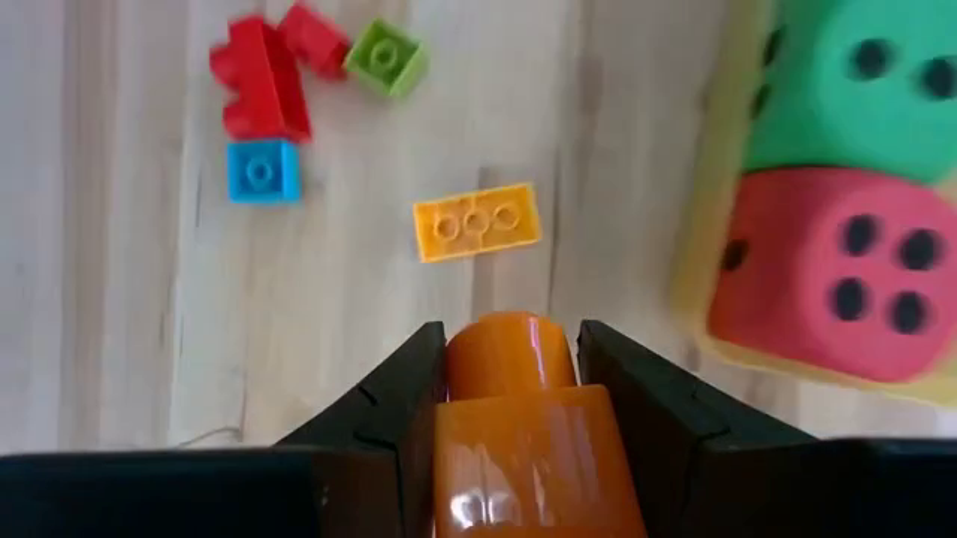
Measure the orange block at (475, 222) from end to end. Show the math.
Actual span ≈ 6.4 cm
Endpoints: (417, 234), (536, 211)
Span in pixels = √((536 − 417)² + (234 − 211)²) = 121 px
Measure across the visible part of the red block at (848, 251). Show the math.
Actual span ≈ 7.8 cm
Endpoints: (821, 367), (867, 172)
Span in pixels = √((867 − 821)² + (367 − 172)²) = 200 px
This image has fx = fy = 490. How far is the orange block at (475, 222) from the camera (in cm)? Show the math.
Distance from the camera = focal length × actual span / span in pixels = 490 × 6.4 / 121 = 25.9 cm
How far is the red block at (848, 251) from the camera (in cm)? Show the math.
Distance from the camera = focal length × actual span / span in pixels = 490 × 7.8 / 200 = 19.1 cm
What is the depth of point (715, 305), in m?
0.218
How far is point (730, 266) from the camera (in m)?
0.216
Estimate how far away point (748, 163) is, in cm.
21.7
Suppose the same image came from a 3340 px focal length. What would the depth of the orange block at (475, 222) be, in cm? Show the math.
Distance from the camera = focal length × actual span / span in pixels = 3340 × 6.4 / 121 = 176.7 cm
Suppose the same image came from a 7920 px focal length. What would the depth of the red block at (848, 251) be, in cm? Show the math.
Distance from the camera = focal length × actual span / span in pixels = 7920 × 7.8 / 200 = 308.9 cm
